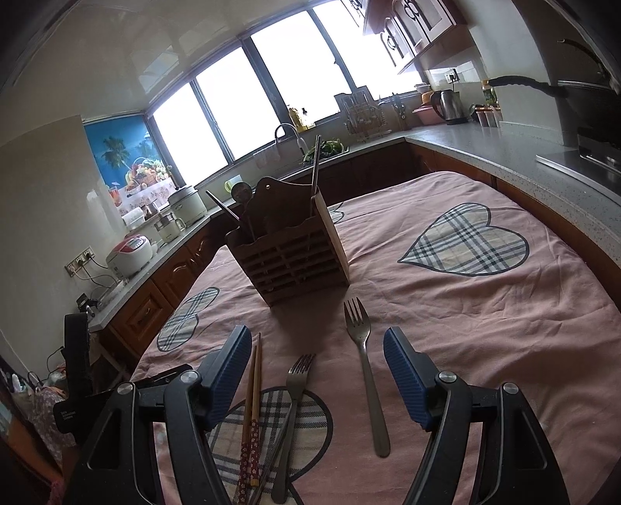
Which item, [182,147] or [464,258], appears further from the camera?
[182,147]

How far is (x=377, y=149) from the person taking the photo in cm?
123.1

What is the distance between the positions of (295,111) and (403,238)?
1776mm

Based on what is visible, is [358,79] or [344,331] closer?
[344,331]

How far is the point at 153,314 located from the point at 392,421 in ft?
4.08

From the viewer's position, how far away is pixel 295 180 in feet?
4.61

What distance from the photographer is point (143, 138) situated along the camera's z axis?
1.75 metres

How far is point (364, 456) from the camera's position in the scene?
146mm

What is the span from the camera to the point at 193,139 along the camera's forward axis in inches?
78.81

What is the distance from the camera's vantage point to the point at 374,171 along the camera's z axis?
1305 millimetres

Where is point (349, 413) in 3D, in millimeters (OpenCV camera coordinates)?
(31, 133, 186)

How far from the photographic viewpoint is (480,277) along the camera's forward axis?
236 mm

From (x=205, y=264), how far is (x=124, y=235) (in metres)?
0.77

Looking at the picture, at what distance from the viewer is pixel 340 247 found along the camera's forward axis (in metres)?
0.37

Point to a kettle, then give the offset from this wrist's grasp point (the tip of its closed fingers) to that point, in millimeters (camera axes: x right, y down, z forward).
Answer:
(446,105), offset (776, -990, 887)

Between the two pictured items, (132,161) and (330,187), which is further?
(132,161)

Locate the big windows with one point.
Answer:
[248, 101]

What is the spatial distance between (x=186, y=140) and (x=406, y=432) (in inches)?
109.29

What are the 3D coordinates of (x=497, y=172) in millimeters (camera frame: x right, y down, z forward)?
(388, -200, 370)
